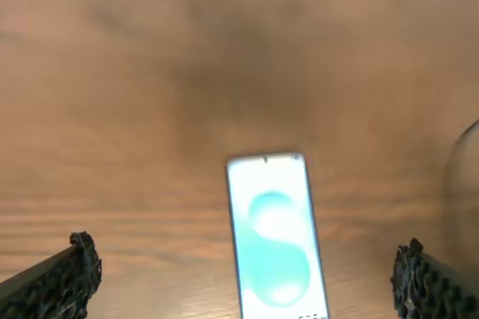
In the plane perpendicular to the gripper's axis, the tool must move to align with the phone seen at (283,300) by 3 cm right and 15 cm down.
The phone seen at (283,300) has a depth from the camera of 26 cm.
